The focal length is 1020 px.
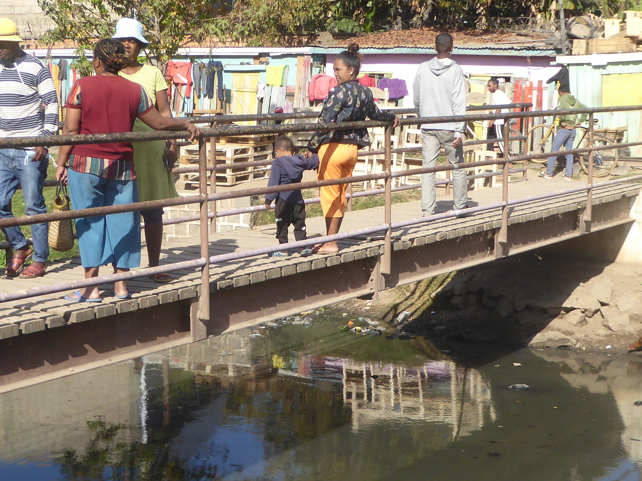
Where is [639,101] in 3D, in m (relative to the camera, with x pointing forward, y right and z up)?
(22.69, 6.85, 2.99)

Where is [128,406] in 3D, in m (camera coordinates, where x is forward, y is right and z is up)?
(10.50, -2.01, -1.73)

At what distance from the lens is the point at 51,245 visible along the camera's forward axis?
22.2ft

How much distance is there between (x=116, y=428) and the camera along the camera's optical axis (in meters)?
9.79

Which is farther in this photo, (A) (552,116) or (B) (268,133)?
(A) (552,116)

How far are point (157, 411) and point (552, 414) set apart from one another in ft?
13.3

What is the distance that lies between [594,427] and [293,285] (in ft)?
14.3

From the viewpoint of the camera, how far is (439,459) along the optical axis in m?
9.28

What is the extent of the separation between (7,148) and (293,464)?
452 cm

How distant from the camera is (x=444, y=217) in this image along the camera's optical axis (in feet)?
30.0

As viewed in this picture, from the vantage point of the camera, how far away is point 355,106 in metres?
8.01

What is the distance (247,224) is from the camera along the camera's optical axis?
15.1 metres

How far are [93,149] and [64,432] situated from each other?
4.37m

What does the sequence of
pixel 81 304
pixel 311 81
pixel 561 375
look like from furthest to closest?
pixel 311 81, pixel 561 375, pixel 81 304

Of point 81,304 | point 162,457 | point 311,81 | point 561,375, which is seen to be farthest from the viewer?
point 311,81

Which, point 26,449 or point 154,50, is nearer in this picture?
point 26,449

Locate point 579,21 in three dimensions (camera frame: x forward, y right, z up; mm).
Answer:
(27145, 6637, 5652)

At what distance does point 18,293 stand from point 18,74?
6.13 feet

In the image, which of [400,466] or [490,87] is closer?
[400,466]

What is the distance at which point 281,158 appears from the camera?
30.9ft

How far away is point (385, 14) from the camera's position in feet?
97.7

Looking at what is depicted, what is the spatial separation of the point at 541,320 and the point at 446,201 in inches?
93.1

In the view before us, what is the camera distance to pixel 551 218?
11.2 metres
